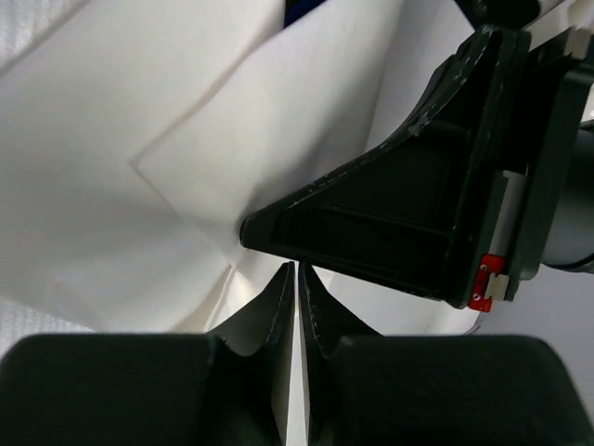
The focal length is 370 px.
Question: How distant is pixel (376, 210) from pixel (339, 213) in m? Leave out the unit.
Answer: 0.015

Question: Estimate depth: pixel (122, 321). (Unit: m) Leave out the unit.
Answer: 0.139

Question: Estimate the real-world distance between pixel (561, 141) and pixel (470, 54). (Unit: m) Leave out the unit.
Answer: 0.046

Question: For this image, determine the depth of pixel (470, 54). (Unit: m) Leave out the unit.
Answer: 0.134

